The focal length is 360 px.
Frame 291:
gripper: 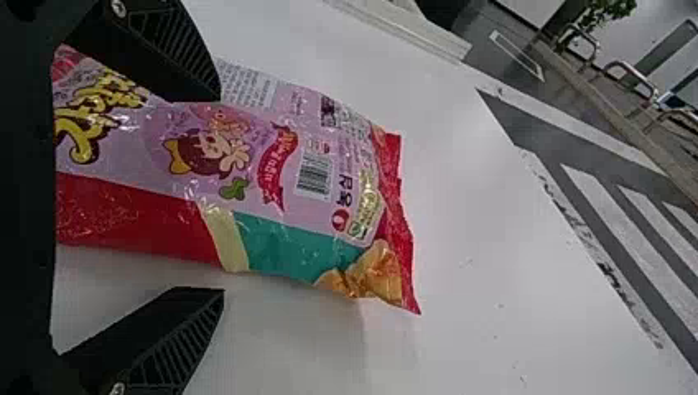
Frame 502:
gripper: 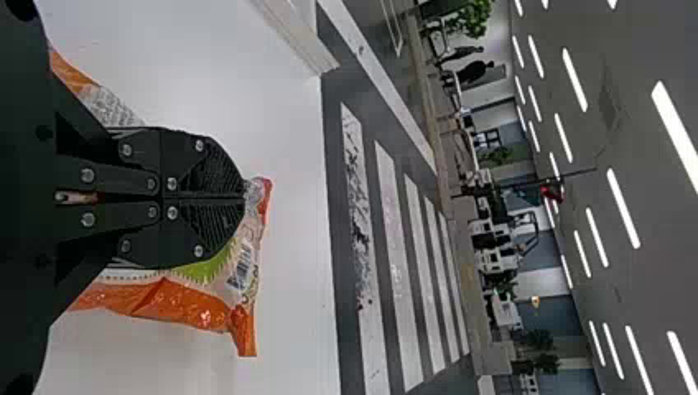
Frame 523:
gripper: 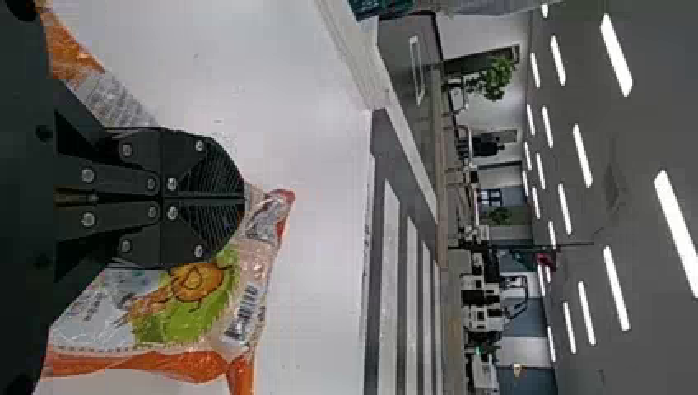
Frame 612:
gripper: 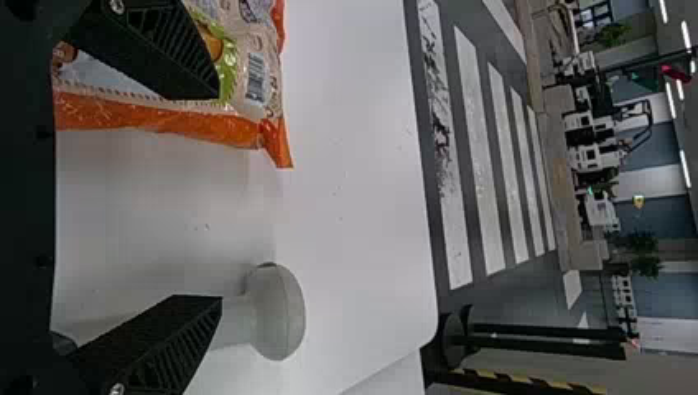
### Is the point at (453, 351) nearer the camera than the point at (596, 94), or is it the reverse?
The point at (453, 351).

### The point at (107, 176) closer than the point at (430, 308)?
Yep.

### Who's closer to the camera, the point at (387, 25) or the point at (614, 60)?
The point at (387, 25).

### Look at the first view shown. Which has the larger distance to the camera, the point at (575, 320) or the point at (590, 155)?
The point at (590, 155).

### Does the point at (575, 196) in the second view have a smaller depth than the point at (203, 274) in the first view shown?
Nope.

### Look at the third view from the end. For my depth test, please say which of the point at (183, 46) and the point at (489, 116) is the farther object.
The point at (489, 116).

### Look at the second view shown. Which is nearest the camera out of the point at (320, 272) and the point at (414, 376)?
The point at (320, 272).

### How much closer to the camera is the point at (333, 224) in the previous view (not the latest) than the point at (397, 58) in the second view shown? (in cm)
518.6 cm.

